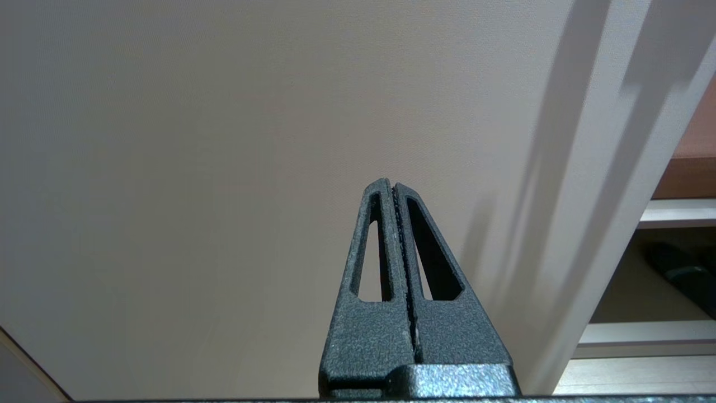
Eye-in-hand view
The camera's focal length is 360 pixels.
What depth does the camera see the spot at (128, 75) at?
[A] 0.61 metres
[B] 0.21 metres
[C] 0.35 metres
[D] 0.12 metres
C
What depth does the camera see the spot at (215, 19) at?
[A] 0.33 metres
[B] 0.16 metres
A
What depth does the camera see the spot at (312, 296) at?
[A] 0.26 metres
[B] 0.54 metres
B
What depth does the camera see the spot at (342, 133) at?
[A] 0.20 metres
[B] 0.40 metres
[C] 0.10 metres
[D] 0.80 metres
B
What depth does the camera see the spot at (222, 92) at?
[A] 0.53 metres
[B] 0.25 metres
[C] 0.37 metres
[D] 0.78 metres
C
